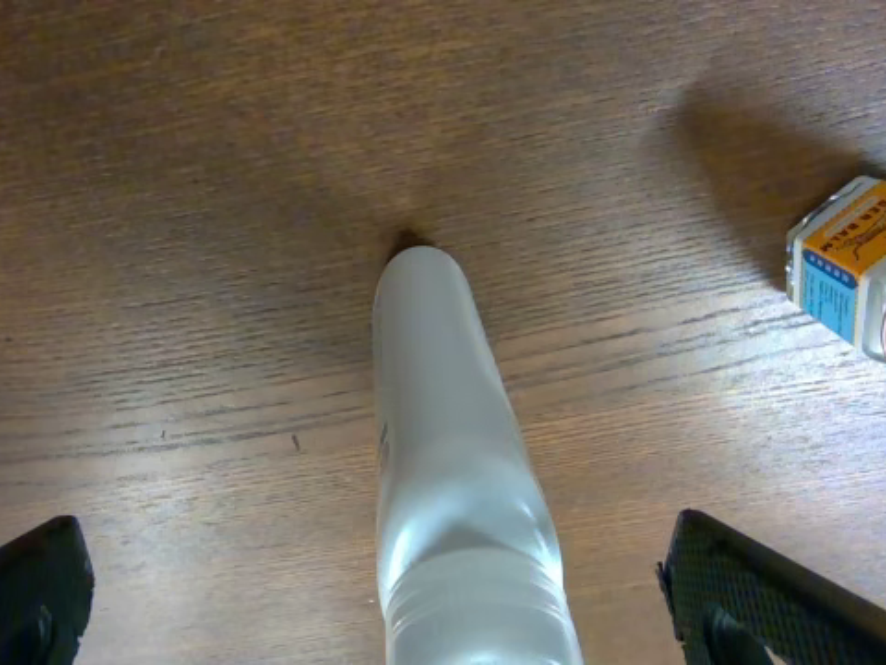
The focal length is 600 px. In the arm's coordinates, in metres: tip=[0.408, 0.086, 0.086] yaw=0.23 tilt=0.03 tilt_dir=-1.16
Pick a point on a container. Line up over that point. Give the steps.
Container: pixel (881, 248)
Going straight down, the gripper lands at: (377, 545)
Error right in the image ≈ 0.122 m
Error up in the image ≈ 0.026 m
Image right, in the arm's axes = (cos(yaw), sin(yaw)) = (cos(0.23), sin(0.23)) = (0.974, 0.228)
Image up, in the arm's axes = (-sin(yaw), cos(yaw)) = (-0.228, 0.974)
Move = error right * image right + error up * image up = 0.122 * (0.974, 0.228) + 0.026 * (-0.228, 0.974) = (0.113, 0.053) m
Target = tip + move = (0.408, 0.086) + (0.113, 0.053) = (0.521, 0.139) m
Length of the move = sqrt(0.113^2 + 0.053^2) = 0.125 m
Lined up before the move (within 0.02 m)? 0.125 >= 0.02, so no
